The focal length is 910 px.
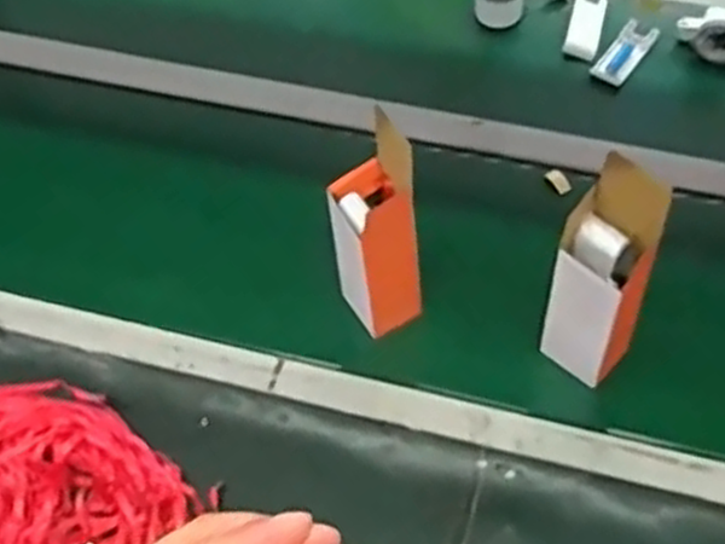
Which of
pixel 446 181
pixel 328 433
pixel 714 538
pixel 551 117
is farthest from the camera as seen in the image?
pixel 551 117

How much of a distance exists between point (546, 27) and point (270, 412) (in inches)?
23.75

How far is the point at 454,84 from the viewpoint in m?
1.17

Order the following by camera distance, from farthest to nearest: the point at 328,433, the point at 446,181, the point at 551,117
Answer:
1. the point at 551,117
2. the point at 446,181
3. the point at 328,433

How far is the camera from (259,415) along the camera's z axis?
84.3 cm

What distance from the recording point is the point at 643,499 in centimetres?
77.6

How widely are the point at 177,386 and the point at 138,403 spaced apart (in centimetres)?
3.9

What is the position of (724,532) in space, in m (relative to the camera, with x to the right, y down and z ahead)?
(0.301, 0.216, 0.746)

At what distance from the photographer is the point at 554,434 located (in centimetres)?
82.7

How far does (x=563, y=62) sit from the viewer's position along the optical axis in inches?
42.99

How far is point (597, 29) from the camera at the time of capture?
108.4 cm

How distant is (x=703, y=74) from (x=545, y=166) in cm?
26.7

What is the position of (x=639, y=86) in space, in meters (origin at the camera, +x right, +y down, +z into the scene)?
(0.330, -0.220, 1.060)

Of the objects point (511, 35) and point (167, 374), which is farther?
point (511, 35)

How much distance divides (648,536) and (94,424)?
0.49 m

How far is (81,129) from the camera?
113.2cm

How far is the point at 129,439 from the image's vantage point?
83.8cm

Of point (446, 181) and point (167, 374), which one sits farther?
point (446, 181)

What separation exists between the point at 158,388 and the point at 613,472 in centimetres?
42.6

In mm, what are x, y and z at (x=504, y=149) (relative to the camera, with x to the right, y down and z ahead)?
(157, -135, 992)

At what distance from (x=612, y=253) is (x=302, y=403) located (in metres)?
0.32

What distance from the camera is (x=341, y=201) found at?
779mm
